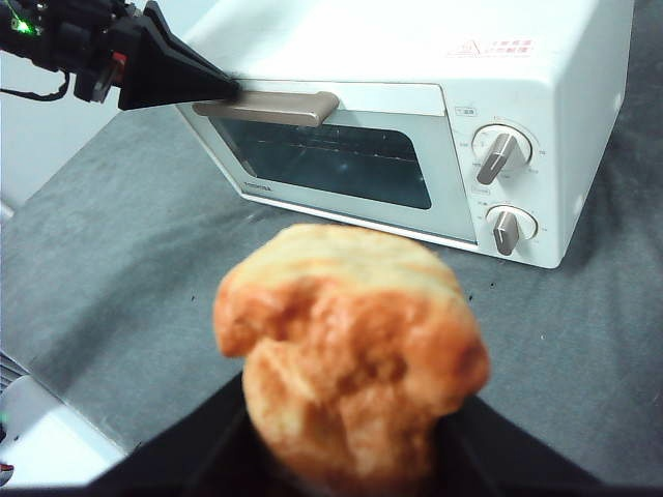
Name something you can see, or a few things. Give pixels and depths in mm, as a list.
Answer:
- golden-brown bread (351, 351): 77 mm
- handle (269, 106): 346 mm
- oven (435, 134): 311 mm

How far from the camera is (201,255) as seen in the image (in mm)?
567

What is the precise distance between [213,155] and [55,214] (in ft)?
1.267

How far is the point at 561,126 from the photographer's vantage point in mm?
264

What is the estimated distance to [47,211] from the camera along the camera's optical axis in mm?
766

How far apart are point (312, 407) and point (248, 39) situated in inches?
14.94

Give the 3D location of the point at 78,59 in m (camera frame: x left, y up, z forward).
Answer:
(0.185, 0.133, 0.332)

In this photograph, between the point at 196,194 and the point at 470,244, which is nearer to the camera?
the point at 470,244

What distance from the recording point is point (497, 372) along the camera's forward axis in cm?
36.1

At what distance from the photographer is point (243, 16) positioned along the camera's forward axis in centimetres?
42.5

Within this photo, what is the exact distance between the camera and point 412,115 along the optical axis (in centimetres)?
30.8

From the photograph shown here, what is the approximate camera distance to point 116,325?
544 millimetres

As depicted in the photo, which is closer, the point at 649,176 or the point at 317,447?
the point at 317,447

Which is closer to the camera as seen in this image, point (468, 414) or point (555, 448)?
point (468, 414)

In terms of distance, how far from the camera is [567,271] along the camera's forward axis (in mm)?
390

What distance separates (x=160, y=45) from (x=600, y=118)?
13.13 inches

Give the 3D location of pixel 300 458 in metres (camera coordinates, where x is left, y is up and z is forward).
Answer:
(0.007, -0.036, 0.080)

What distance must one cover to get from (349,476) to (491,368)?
0.311 meters
